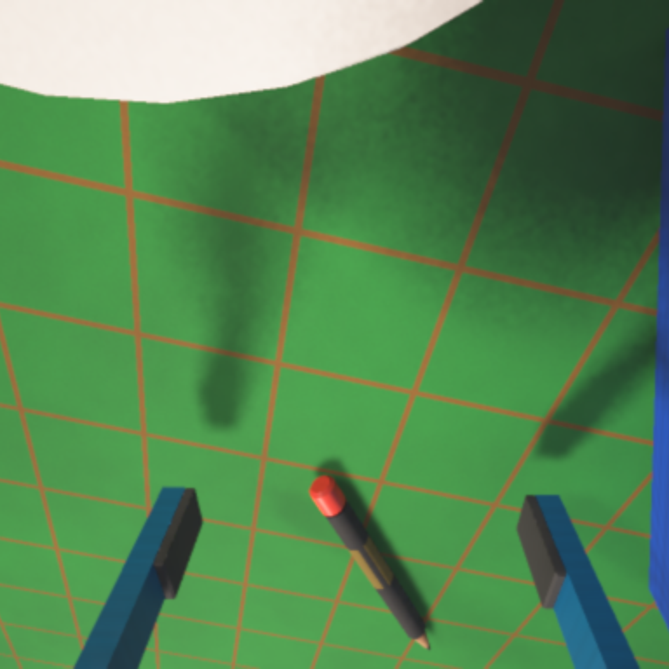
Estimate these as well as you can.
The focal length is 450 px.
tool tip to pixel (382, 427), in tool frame You'd move 0.6 centimeters to the right, 1.4 centimeters up and 1.3 centimeters forward.
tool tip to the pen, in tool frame You'd move 0.3 centimeters to the right, 3.2 centimeters down and 0.9 centimeters forward.
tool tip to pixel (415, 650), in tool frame You'd move 2.3 centimeters to the right, 10.3 centimeters down and 1.7 centimeters forward.
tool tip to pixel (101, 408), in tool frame You'd move 6.7 centimeters to the left, 1.5 centimeters up and 1.7 centimeters forward.
